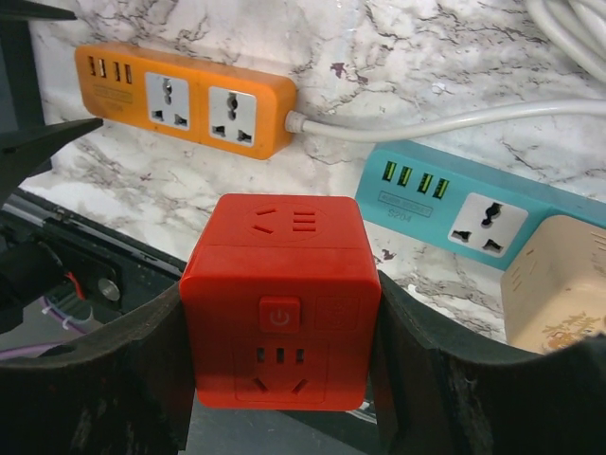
Question: Width of the red cube plug please. Use mm.
Answer: 58 millimetres

